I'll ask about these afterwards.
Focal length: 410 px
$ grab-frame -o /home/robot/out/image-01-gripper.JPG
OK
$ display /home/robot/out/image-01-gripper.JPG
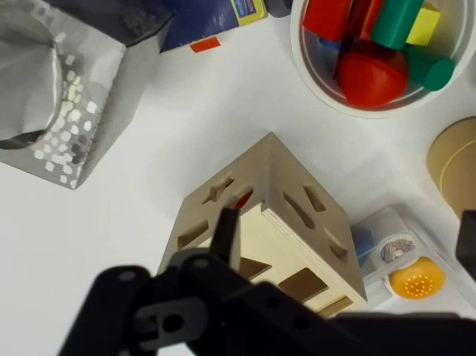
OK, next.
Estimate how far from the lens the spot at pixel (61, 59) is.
Approx. 0.239 m
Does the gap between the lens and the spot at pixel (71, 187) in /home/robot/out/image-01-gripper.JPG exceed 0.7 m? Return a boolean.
False
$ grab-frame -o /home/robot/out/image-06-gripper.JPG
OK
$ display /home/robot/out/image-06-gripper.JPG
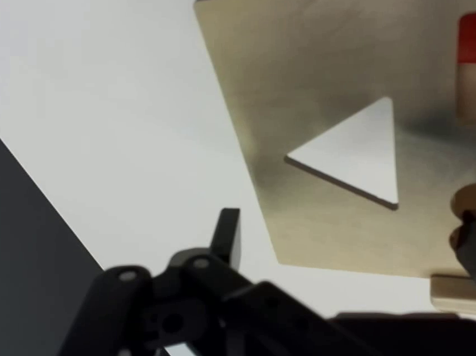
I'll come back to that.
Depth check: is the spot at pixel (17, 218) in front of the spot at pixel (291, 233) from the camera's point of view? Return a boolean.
False
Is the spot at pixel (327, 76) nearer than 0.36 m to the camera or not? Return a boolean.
True
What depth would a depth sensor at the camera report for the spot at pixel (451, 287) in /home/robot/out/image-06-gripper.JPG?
Approx. 0.169 m
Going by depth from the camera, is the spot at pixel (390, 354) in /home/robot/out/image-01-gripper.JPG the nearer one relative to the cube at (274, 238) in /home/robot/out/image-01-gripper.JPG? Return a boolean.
True
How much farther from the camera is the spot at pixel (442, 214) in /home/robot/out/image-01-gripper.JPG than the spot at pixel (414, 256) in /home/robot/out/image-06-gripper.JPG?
0.305 m
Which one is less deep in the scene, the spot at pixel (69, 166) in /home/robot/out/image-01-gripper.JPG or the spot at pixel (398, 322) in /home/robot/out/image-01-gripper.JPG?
The spot at pixel (398, 322) in /home/robot/out/image-01-gripper.JPG
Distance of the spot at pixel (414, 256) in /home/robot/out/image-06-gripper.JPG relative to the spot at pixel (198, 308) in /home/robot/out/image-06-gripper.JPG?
Approx. 0.107 m
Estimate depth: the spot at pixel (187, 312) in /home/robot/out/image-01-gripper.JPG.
Approx. 0.115 m
